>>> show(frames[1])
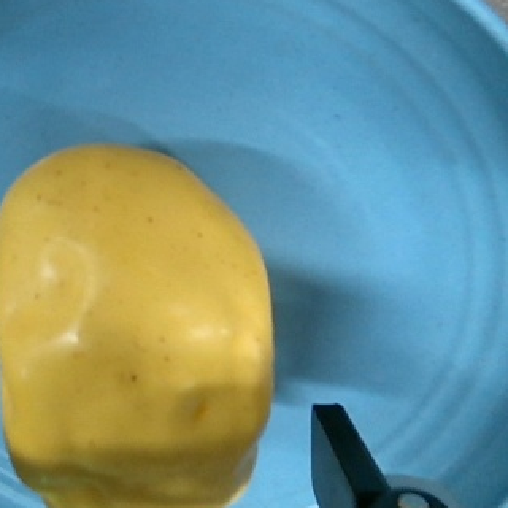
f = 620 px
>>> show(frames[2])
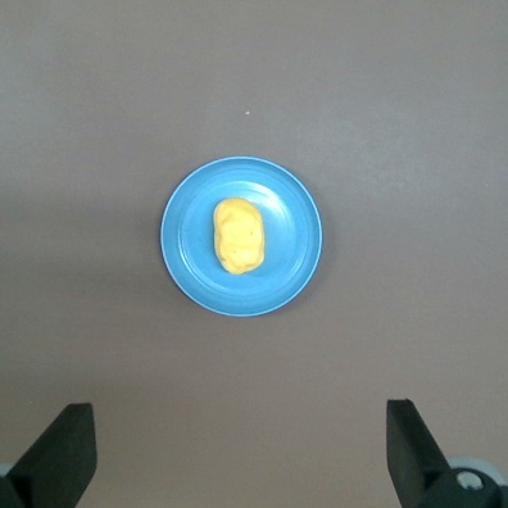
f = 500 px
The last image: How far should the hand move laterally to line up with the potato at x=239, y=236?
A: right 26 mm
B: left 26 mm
B

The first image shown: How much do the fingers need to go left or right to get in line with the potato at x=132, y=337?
Right 3 mm.

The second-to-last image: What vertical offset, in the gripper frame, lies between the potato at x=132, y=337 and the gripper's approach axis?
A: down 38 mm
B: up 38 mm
B

